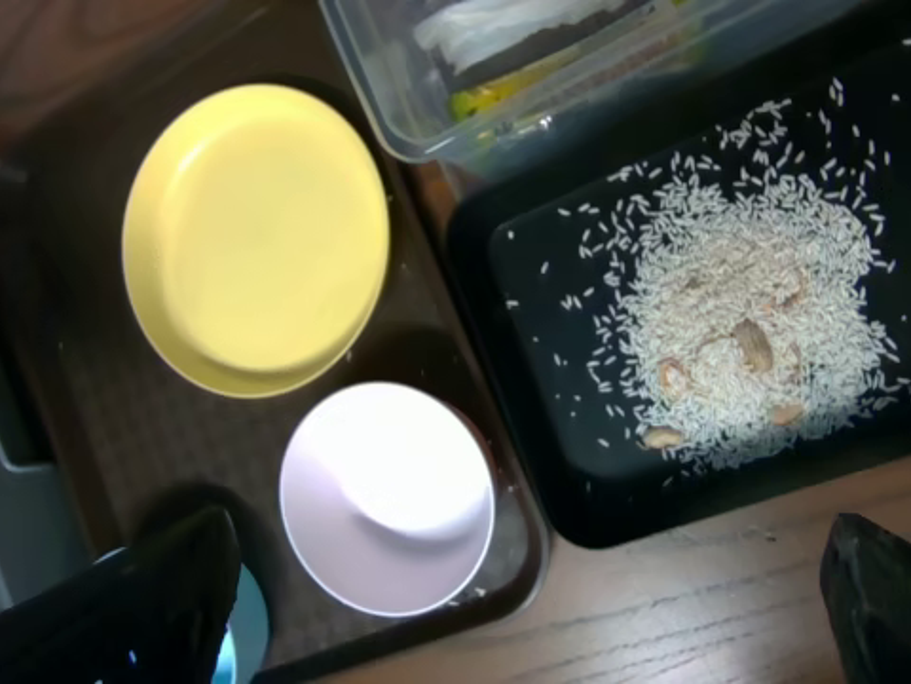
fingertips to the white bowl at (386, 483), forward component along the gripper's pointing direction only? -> Along the tool axis, the white bowl at (386, 483) sits beyond the tool tip by 22.0 centimeters.
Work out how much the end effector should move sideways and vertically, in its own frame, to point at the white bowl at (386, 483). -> Aligning the claw with the white bowl at (386, 483) in the gripper frame takes 8.1 centimeters to the left and 15.4 centimeters down.
